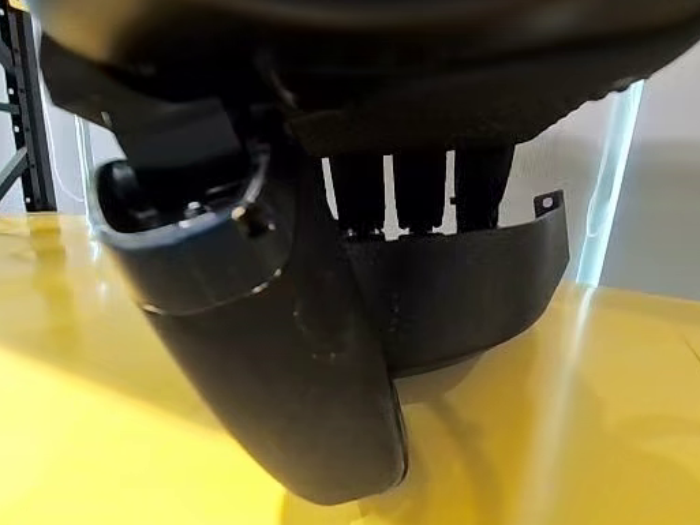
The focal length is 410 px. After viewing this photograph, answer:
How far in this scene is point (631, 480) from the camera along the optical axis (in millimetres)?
120

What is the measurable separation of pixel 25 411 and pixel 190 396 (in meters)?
0.054

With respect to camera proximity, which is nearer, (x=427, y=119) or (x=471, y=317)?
(x=427, y=119)

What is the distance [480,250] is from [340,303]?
4.7 cm

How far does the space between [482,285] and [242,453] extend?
91mm

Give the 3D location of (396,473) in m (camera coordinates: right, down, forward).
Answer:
(0.009, 0.043, 0.079)

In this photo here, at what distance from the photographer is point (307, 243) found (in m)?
0.064

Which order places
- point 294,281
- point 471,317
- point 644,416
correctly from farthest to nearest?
point 644,416
point 471,317
point 294,281

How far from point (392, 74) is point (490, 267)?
0.058m

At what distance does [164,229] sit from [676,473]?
6.46 inches

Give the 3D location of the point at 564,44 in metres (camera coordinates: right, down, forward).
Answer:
(0.026, -0.027, 0.052)

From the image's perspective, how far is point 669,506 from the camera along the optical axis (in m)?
0.109

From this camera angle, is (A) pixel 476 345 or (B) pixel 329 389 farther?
(A) pixel 476 345

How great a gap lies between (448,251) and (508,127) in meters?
0.033

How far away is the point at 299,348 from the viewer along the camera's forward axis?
64 mm

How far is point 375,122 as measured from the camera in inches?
2.66

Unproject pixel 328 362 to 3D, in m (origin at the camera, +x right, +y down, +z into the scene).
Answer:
(-0.004, 0.016, 0.067)

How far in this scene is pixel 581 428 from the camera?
14.4cm

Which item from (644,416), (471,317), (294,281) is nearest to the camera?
(294,281)

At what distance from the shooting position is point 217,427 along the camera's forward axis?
14.1 cm

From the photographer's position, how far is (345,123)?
6.8cm

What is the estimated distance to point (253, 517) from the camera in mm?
105

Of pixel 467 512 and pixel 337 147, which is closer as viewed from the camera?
pixel 337 147
